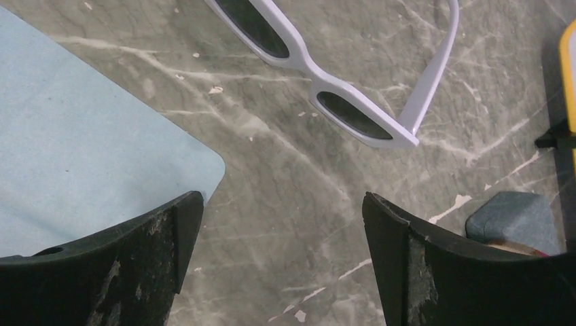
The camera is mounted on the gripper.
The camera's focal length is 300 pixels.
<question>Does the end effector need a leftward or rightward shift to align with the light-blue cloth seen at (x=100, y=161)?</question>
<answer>left</answer>
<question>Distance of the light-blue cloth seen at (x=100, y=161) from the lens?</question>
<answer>13.5 centimetres</answer>
